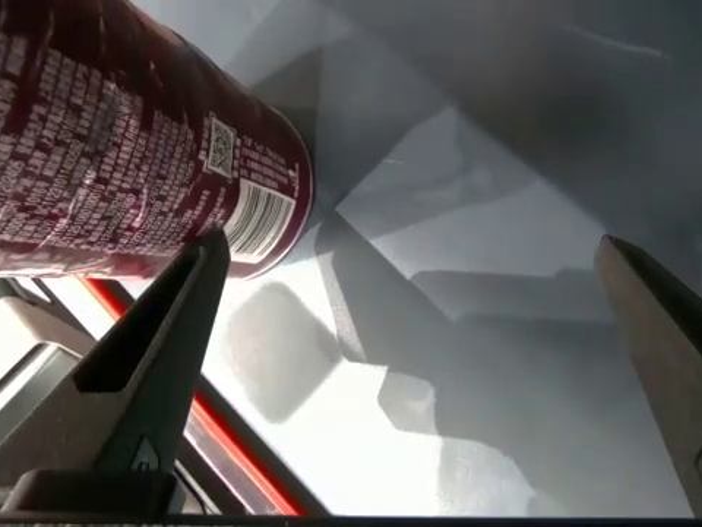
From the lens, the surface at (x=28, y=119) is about 74 millimetres away.
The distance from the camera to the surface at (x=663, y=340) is 87 millimetres.
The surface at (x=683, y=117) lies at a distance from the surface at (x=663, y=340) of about 91 millimetres.
